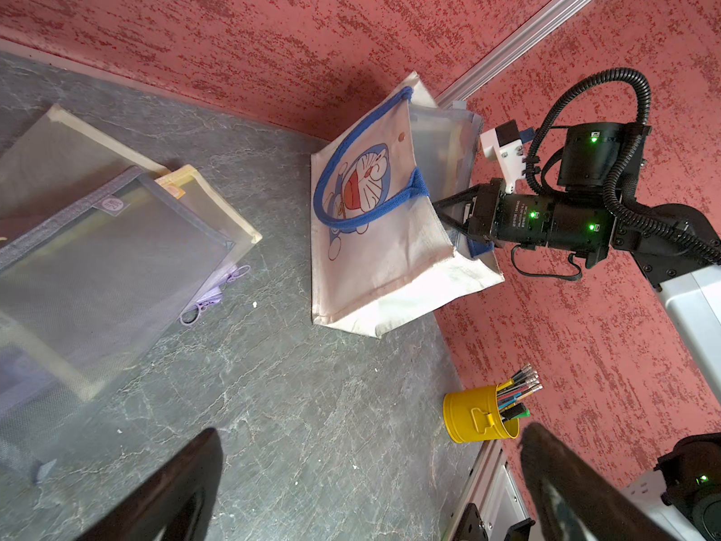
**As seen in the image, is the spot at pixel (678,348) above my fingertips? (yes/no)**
yes

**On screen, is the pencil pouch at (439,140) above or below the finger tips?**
above

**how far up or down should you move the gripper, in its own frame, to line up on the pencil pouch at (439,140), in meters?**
up: 0.041 m

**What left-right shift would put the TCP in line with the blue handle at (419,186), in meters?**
right: 0.052 m

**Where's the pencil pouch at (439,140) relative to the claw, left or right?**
right

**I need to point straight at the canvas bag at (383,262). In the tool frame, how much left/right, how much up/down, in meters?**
right: 0.014 m / down: 0.082 m

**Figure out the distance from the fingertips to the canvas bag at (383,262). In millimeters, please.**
roughly 301 mm

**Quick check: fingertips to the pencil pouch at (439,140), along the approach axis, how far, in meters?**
roughly 0.431 m

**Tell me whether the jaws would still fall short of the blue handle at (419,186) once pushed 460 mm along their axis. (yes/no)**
no

